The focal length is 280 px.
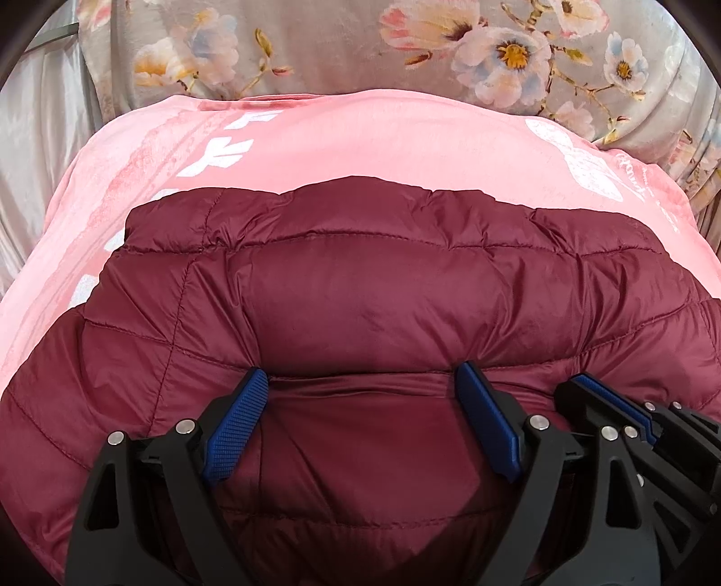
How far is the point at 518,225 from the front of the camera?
0.142m

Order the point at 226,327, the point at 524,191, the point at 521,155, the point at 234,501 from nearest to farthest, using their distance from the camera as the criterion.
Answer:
the point at 234,501 < the point at 226,327 < the point at 524,191 < the point at 521,155

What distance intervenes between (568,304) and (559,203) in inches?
8.01

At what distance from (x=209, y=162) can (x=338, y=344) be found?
35.8 centimetres

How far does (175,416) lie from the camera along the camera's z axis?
8.7 centimetres

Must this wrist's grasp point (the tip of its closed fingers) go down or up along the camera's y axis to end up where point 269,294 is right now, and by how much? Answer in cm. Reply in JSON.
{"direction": "up", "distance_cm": 3.4}

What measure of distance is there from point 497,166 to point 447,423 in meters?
0.316

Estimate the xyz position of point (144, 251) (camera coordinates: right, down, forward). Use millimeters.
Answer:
(-131, -25, 130)

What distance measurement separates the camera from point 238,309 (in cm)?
11.4

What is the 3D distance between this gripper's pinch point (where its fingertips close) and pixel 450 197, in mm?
110

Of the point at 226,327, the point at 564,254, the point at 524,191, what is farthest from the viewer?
the point at 524,191

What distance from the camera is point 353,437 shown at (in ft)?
0.290

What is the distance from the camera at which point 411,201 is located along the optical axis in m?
0.148

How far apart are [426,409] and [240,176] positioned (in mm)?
311

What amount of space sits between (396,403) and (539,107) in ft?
2.182

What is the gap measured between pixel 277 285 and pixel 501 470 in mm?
110

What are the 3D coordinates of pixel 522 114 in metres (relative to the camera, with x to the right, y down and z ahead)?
(0.358, -0.393, 0.439)

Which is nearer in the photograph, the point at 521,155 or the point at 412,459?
the point at 412,459

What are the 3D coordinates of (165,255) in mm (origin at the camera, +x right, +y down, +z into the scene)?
(-110, -21, 128)

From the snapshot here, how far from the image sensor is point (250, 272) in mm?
120

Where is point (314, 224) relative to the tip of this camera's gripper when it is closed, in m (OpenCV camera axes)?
(-0.022, -0.069, 0.002)

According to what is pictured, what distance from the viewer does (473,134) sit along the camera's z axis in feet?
1.089

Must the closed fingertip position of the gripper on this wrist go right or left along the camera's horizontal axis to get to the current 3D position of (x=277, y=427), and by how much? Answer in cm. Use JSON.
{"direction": "left", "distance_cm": 3.2}

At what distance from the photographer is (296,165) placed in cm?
29.3

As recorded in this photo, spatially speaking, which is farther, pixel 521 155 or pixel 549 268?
pixel 521 155

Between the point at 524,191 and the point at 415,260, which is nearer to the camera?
the point at 415,260

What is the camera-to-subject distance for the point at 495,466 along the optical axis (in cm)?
6.7
